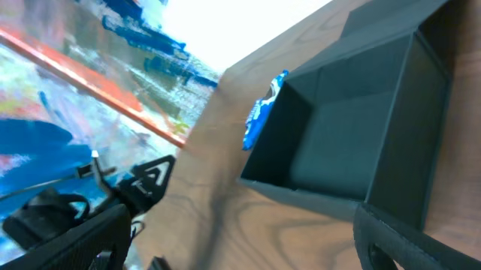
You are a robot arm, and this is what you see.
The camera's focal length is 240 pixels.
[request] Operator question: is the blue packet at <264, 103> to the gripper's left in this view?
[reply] No.
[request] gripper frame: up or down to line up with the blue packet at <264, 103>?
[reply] It's down.
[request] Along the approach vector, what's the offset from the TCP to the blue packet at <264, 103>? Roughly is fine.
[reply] 413mm more.
